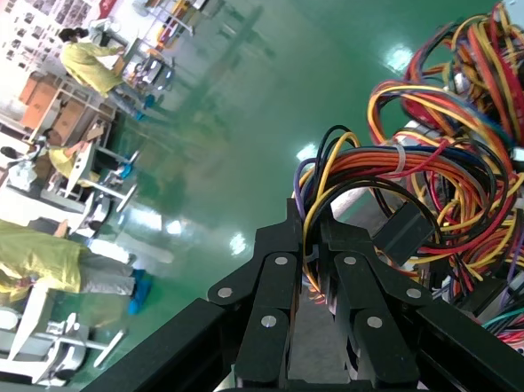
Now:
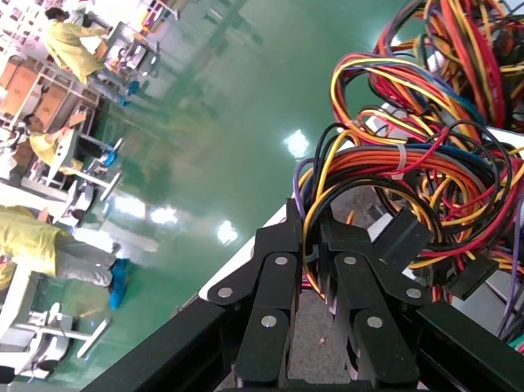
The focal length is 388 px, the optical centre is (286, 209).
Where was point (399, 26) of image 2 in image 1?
[428, 52]
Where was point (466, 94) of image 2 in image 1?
[492, 115]
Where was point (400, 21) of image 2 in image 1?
[430, 48]
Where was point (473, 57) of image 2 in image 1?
[499, 83]
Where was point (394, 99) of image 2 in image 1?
[425, 121]
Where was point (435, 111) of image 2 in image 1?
[466, 133]
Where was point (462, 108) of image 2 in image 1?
[488, 129]
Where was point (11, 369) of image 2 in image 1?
[29, 378]
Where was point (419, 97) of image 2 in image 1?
[450, 120]
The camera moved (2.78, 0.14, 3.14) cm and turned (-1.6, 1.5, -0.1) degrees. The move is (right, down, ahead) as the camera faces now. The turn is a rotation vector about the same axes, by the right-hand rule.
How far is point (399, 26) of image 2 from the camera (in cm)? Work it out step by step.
Same point in image 1: (428, 52)
Lens distortion: small
Corrected for the turn = (428, 52) rotated by (1.6, -1.5, 0.1) degrees = (418, 41)
Shift in x = 418 - 399 = 19 px
Pixels from centre = 418 - 286 = 132 px
Depth = (focal length × move right - pixels from centre × move ahead) / shift = (388 × 2.78 - 132 × 3.14) / 19 = (1078.64 - 414.48) / 19 = 664.16 / 19 = 35.0 cm
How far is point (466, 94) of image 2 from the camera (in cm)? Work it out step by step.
Same point in image 1: (492, 115)
Lens distortion: small
Corrected for the turn = (492, 115) rotated by (1.6, -1.5, 0.1) degrees = (481, 105)
Shift in x = 481 - 466 = 15 px
Pixels from centre = 481 - 286 = 195 px
Depth = (focal length × move right - pixels from centre × move ahead) / shift = (388 × 2.78 - 195 × 3.14) / 15 = (1078.64 - 612.3) / 15 = 466.34 / 15 = 31.1 cm
